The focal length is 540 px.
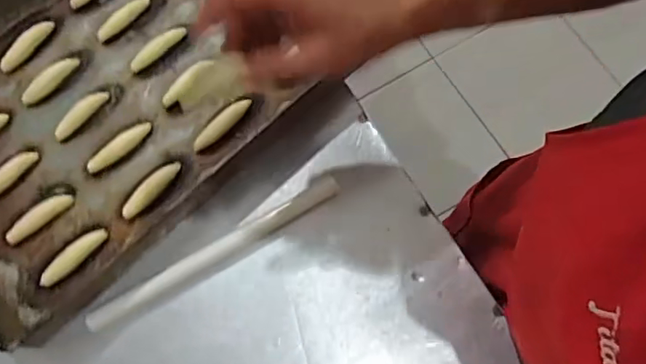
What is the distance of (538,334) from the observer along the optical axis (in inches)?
15.99

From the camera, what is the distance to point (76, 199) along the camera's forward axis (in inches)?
23.08

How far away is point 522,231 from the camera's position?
44.5cm

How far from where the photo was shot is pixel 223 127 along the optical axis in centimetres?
59.4

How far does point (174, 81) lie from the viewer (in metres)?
0.622

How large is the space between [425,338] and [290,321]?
0.443 ft

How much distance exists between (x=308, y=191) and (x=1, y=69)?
1.254 ft

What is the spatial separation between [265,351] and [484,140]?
1.052 metres

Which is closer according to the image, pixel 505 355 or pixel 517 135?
pixel 505 355

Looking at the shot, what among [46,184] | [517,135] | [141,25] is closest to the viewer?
[46,184]

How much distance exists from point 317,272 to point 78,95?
1.121 ft

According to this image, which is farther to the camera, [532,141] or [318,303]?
[532,141]

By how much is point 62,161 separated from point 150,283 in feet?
0.583

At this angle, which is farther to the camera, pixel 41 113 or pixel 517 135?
pixel 517 135

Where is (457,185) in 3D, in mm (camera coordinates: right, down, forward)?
(358, 9, 1441)

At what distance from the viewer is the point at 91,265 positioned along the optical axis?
22.23 inches

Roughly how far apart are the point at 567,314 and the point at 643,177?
0.111 m

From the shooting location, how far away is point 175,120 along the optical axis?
0.611 m

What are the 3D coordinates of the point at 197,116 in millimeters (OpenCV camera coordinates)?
(-140, -72, 605)

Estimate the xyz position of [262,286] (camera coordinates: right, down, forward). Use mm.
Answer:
(-61, 106, 553)

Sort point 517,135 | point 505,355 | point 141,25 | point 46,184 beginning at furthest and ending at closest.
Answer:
point 517,135, point 141,25, point 46,184, point 505,355

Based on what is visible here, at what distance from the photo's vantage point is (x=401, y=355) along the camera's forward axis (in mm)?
535

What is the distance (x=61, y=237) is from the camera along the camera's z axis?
1.891ft
